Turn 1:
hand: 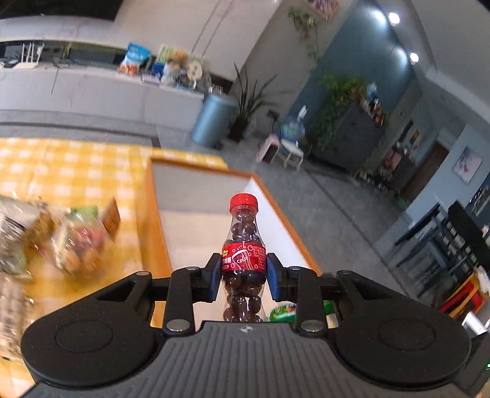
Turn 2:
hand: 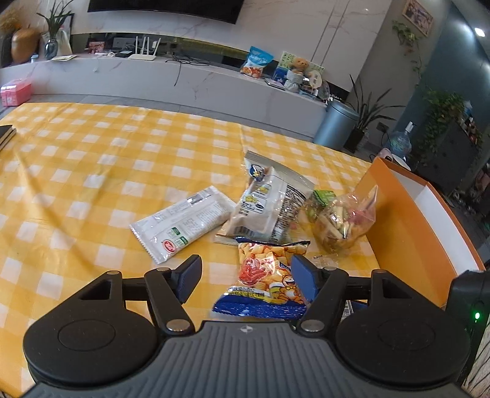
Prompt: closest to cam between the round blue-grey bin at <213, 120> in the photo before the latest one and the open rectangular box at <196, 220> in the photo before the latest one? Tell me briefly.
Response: The open rectangular box, it seems.

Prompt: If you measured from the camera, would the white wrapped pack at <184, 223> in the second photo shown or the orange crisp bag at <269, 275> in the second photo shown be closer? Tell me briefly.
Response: Should be the orange crisp bag.

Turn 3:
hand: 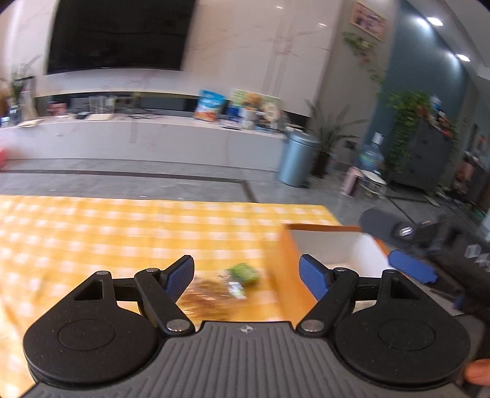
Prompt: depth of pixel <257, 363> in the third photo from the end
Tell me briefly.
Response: Roughly 0.05 m from the viewpoint.

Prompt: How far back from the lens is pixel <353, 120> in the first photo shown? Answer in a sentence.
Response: It's 2.37 m away.

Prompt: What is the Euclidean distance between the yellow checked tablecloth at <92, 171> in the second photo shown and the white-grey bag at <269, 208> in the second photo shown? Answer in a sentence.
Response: The distance is about 0.25 m.

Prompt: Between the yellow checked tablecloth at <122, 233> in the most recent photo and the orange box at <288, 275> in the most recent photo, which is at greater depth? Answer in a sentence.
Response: The yellow checked tablecloth is farther.

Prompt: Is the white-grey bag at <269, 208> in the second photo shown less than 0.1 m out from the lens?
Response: no

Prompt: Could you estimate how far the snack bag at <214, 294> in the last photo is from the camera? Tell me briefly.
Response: About 0.33 m from the camera.

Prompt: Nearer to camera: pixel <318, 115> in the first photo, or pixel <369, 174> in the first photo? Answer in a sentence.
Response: Pixel <318, 115> in the first photo is closer to the camera.

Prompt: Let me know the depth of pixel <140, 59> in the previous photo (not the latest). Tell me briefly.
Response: 1.20 m from the camera.

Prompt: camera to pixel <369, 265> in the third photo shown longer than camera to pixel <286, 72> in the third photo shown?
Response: no

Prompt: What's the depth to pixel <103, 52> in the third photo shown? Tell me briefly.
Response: 1.11 m or so.

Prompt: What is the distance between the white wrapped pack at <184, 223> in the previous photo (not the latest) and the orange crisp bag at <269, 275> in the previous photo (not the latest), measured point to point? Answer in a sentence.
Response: My estimate is 0.11 m.

